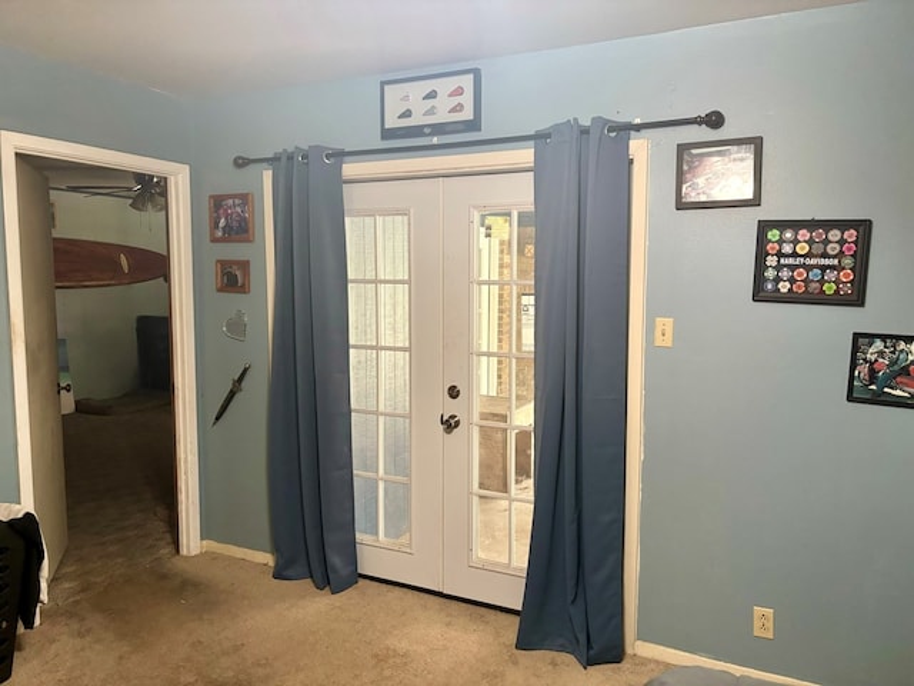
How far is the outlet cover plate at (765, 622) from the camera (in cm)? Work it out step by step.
Edge pixels: (763, 607), (763, 639)
Physical size ≈ 11.7 cm
Size in the image = 639 - 607 = 32 px
Focal length ≈ 650 px
Distance = focal length · physical size / size in the image = 650 · 11.7 / 32 = 237.7 cm
